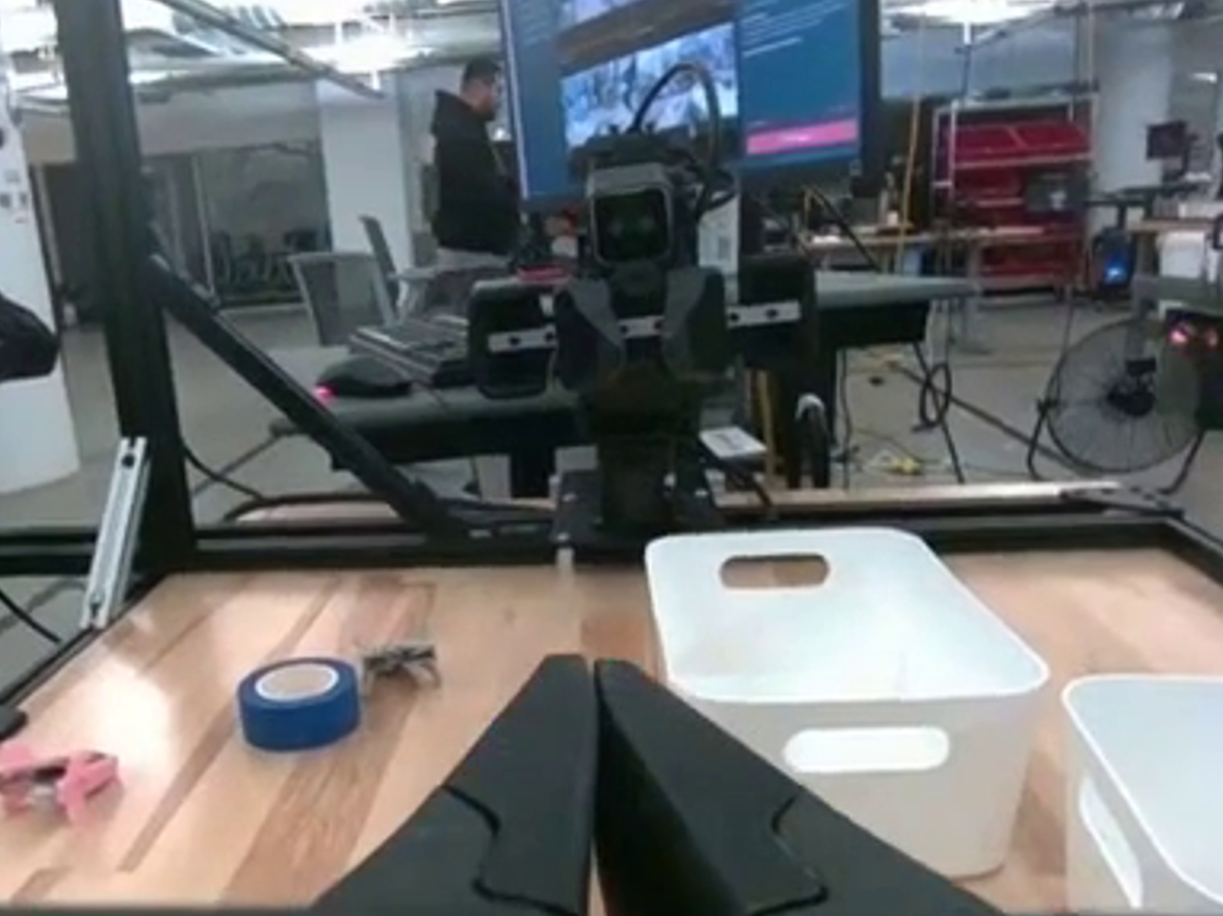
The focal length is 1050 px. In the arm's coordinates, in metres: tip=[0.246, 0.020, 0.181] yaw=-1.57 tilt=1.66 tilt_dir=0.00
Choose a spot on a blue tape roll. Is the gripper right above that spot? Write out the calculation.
Blue tape roll: at (295, 697)
Spot straight below the gripper: below the picture
Offset right in the picture ≈ -0.125 m
Offset up in the picture ≈ 0.385 m
Picture right, in the arm's axes = (cos(yaw), sin(yaw)) = (cos(-1.57), sin(-1.57)) = (0.001, -1.000)
Picture up, in the arm's axes = (-sin(yaw), cos(yaw)) = (1.000, 0.001)
Move = offset right * picture right + offset up * picture up = -0.125 * (0.001, -1.000) + 0.385 * (1.000, 0.001) = (0.385, 0.125) m
Goal = tip + move = (0.246, 0.020) + (0.385, 0.125) = (0.631, 0.145) m
Distance to move = sqrt(0.385^2 + 0.125^2) = 0.405 m
Lined up (within 0.02 m)? 0.405 >= 0.02, so no
